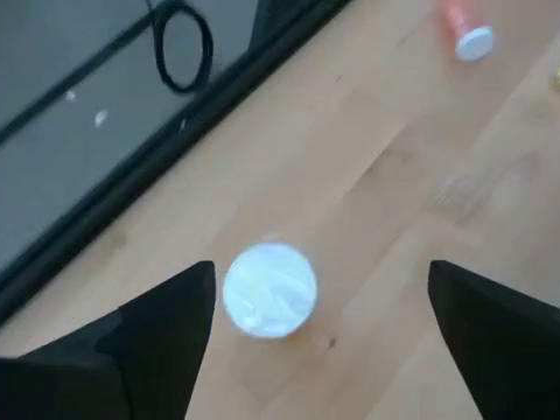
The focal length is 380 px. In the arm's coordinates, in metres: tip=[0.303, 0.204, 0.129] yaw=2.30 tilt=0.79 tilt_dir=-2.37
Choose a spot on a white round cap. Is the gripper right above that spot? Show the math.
White round cap: pixel (270, 289)
Going straight down, the gripper lands at: (316, 338)
Offset right in the image: about -0.023 m
Offset up in the image: about 0.014 m
Image right, in the arm's axes = (cos(yaw), sin(yaw)) = (cos(2.30), sin(2.30)) = (-0.666, 0.746)
Image up, in the arm's axes = (-sin(yaw), cos(yaw)) = (-0.746, -0.666)
Move = offset right * image right + offset up * image up = -0.023 * (-0.666, 0.746) + 0.014 * (-0.746, -0.666) = (0.005, -0.026) m
Target = tip + move = (0.303, 0.204) + (0.005, -0.026) = (0.308, 0.178) m
Length of the move = sqrt(0.005^2 + (-0.026)^2) = 0.026 m
Lined up (within 0.02 m)? 0.026 >= 0.02, so no
